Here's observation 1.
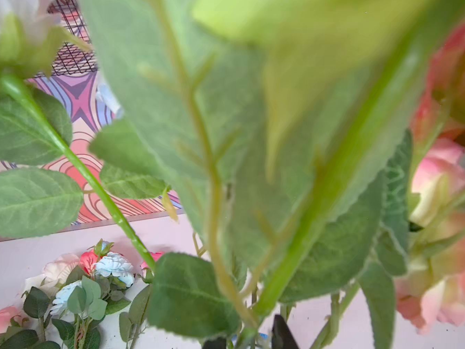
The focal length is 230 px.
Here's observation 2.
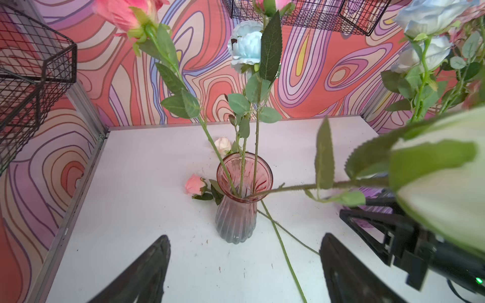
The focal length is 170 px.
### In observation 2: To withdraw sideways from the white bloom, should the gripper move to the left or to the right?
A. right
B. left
B

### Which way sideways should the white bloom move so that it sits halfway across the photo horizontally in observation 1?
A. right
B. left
A

